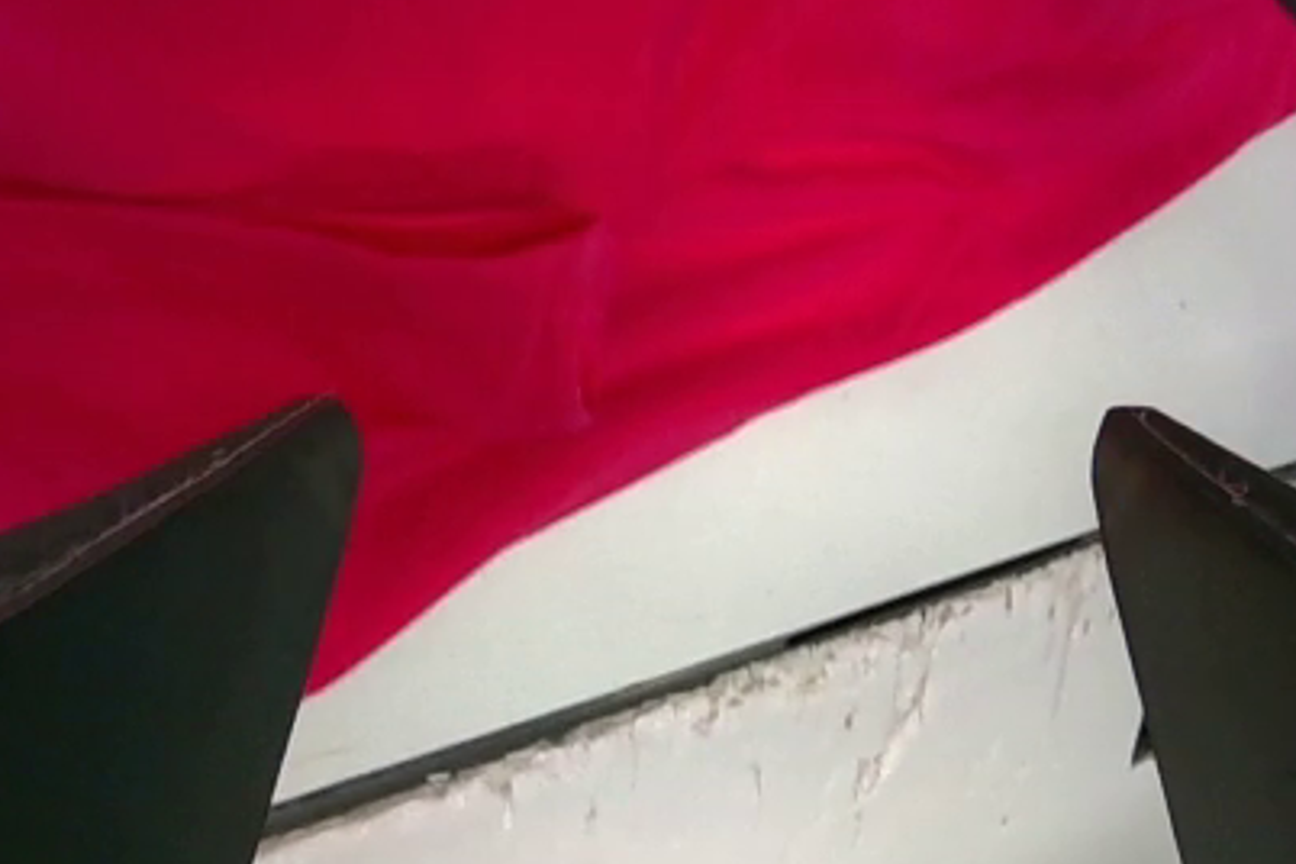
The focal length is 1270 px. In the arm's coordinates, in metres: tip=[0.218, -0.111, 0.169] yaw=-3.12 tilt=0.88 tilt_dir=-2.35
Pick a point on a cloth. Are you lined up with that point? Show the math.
Cloth: pixel (549, 72)
Going straight down, the gripper lands at: (277, 190)
Offset right in the image ~ 0.064 m
Offset up in the image ~ 0.018 m
Image right, in the arm's axes = (cos(yaw), sin(yaw)) = (cos(-3.12), sin(-3.12)) = (-1.000, -0.022)
Image up, in the arm's axes = (-sin(yaw), cos(yaw)) = (0.022, -1.000)
Move = offset right * image right + offset up * image up = 0.064 * (-1.000, -0.022) + 0.018 * (0.022, -1.000) = (-0.064, -0.019) m
Goal = tip + move = (0.218, -0.111) + (-0.064, -0.019) = (0.154, -0.130) m
Distance to move = sqrt((-0.064)**2 + (-0.019)**2) = 0.067 m
Lined up (within 0.02 m)? 0.067 >= 0.02, so no
